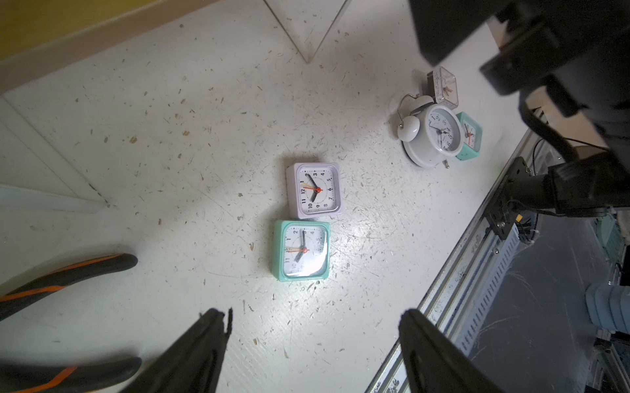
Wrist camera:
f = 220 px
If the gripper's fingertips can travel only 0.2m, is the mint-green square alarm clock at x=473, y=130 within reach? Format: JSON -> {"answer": false}
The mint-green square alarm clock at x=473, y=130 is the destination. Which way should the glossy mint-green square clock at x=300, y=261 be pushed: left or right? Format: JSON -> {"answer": "right"}
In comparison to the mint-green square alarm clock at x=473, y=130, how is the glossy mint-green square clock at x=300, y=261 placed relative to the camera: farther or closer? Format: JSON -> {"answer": "closer"}
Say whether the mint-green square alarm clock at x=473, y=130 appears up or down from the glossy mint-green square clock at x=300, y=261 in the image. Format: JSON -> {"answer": "up"}
